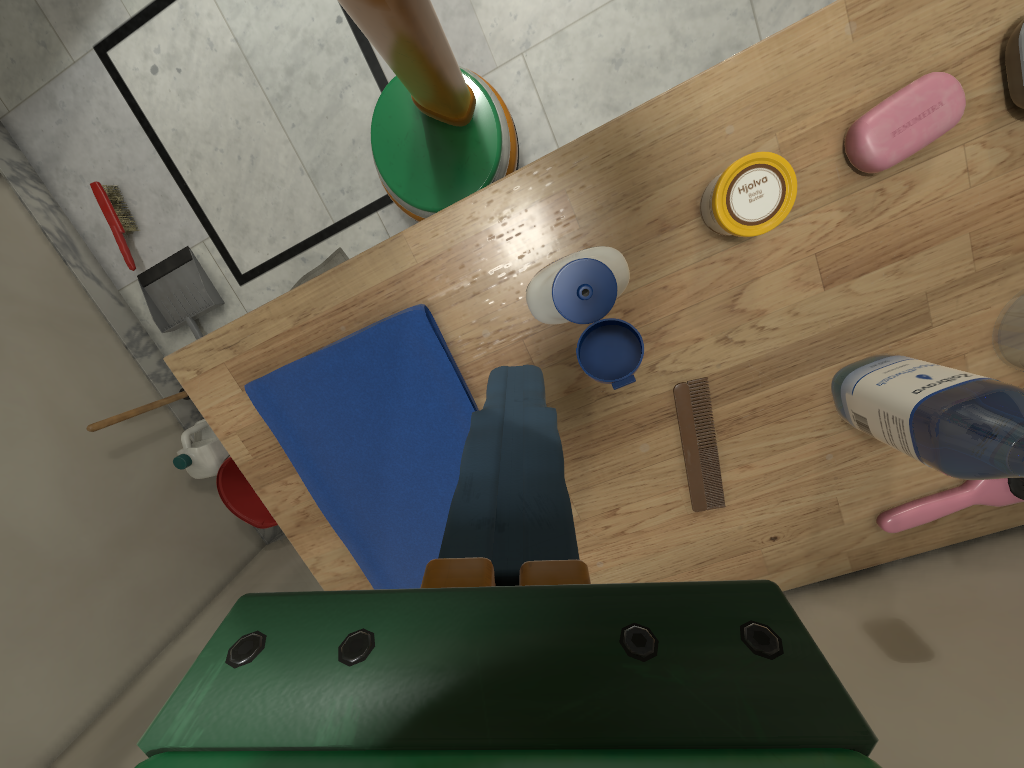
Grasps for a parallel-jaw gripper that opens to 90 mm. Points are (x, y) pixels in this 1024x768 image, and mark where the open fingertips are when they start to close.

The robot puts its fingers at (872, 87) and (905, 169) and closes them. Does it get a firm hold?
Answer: Yes

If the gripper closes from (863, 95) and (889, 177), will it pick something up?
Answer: Yes

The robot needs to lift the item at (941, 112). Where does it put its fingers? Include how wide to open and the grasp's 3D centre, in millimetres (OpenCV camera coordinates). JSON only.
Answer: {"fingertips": [[876, 89], [908, 164]], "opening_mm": 76, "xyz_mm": [356, -240, 374]}

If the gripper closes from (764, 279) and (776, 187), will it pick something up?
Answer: No

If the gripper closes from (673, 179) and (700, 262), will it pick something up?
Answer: No

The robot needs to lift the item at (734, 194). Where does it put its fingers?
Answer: [[732, 150], [745, 246]]

